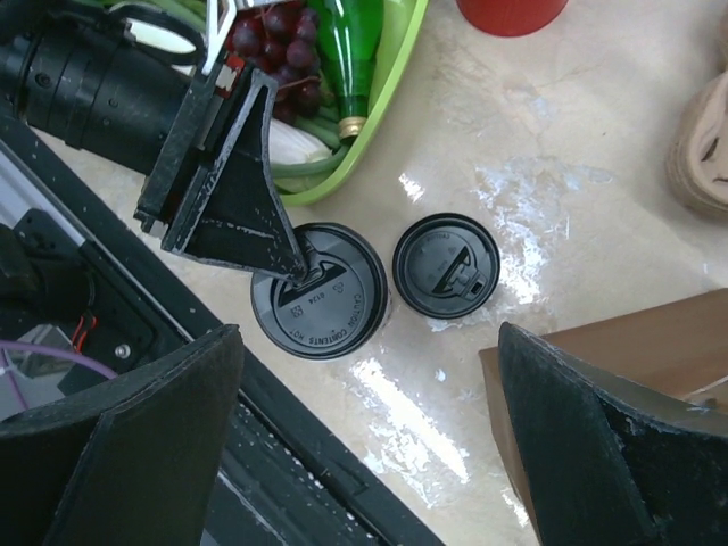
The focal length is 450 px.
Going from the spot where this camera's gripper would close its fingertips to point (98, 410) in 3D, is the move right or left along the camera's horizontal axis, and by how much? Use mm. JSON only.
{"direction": "left", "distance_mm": 46}

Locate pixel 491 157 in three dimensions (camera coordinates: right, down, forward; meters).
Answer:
(0.107, -0.110, 0.401)

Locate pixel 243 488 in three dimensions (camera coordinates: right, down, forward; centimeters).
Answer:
(-12.2, 19.7, 41.9)

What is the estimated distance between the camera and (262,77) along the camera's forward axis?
0.20 m

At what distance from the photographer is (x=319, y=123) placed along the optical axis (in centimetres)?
39.8

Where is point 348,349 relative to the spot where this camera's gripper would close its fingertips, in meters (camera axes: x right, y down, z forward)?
(-0.014, 0.026, 0.133)

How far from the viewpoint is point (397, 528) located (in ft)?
1.31

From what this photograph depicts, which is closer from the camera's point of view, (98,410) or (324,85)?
(98,410)

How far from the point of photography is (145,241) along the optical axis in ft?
1.50

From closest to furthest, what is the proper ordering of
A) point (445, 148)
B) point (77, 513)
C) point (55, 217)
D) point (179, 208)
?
point (77, 513) → point (179, 208) → point (445, 148) → point (55, 217)

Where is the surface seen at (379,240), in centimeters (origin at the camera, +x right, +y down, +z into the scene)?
(0.6, -3.6, 41.4)

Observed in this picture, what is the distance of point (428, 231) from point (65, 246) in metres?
0.37

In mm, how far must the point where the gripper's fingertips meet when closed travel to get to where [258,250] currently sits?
130

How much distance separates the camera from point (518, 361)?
127mm

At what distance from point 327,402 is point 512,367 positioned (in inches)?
12.15

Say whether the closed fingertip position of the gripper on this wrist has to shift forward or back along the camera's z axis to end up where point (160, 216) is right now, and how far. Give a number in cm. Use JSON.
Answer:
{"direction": "forward", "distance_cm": 7.3}

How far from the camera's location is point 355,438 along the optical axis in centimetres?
41.0

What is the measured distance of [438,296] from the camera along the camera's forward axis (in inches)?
15.54

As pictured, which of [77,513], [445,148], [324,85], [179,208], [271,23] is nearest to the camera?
[77,513]

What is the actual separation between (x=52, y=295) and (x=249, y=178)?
0.907ft

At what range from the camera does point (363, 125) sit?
375 millimetres

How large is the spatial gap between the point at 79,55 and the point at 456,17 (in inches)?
13.26

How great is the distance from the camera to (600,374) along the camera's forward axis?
97 mm

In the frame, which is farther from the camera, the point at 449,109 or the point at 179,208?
the point at 449,109

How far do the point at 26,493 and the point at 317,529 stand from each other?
402 millimetres

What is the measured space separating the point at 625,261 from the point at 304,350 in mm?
281

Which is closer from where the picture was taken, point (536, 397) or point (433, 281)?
point (536, 397)
